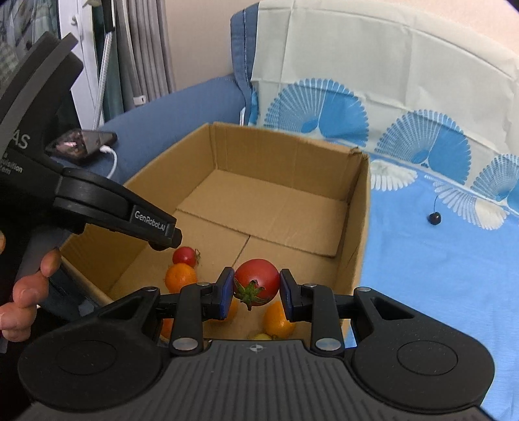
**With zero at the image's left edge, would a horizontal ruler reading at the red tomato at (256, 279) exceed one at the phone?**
Yes

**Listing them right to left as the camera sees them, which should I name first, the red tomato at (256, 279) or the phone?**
The red tomato

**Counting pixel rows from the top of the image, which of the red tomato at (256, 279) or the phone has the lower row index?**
The phone

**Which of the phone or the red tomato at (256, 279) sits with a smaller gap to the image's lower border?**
The red tomato

